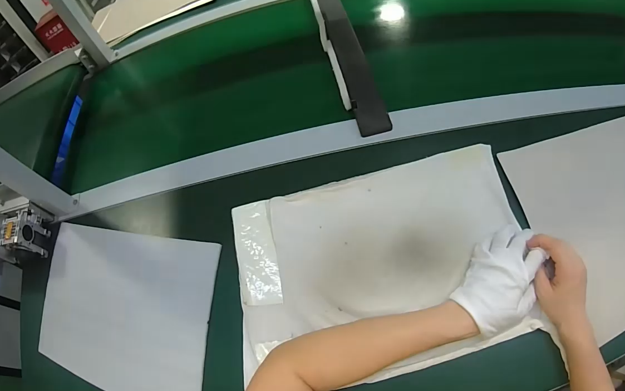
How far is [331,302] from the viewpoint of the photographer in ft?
1.349

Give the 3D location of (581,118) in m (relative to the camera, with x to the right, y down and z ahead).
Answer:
(0.445, -0.133, 0.434)

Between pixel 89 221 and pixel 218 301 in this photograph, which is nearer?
pixel 218 301

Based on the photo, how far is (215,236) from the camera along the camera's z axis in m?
0.489

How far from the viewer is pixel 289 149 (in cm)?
50.7

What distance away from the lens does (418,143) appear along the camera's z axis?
48.1 cm

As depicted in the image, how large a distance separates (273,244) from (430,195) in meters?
0.218

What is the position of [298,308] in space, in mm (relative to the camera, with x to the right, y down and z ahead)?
(-19, 142, 417)

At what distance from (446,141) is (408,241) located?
0.535ft

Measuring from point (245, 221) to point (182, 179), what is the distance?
16.3 centimetres

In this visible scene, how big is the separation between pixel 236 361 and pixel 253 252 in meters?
0.148

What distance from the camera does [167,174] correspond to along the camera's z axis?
564 millimetres

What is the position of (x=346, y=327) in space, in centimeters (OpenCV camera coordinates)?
(3.8, 15.6, 38.4)

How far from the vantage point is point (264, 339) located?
1.349 feet

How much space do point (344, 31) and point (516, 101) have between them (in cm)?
32.9

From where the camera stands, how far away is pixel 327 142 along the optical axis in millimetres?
506

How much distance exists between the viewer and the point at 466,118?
1.551 feet

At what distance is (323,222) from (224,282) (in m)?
0.160

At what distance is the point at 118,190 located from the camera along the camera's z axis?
567 millimetres
